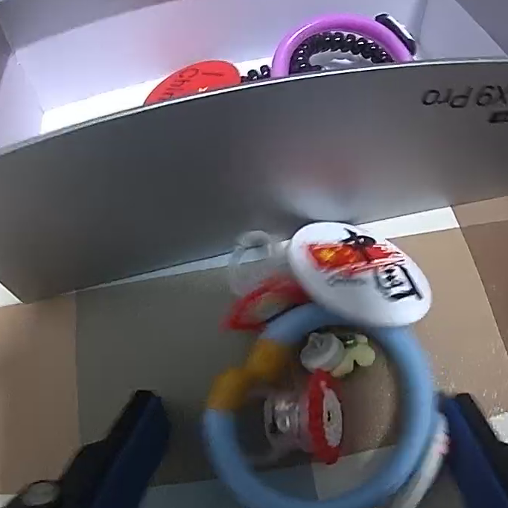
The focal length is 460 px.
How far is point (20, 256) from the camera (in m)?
0.11
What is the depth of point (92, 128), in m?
0.08
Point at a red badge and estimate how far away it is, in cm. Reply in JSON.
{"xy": [199, 76], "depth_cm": 16.3}
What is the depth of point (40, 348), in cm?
12.6
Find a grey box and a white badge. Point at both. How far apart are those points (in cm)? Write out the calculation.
Grey box: pixel (129, 190), depth ≈ 10.3 cm
White badge: pixel (348, 271), depth ≈ 11.9 cm
Offset across the image ≈ 5.7 cm
Depth offset = 11.9 − 10.3 = 1.6 cm
Distance = √(offset across the image² + depth offset²) = √(5.7² + 1.6²) = 5.9 cm
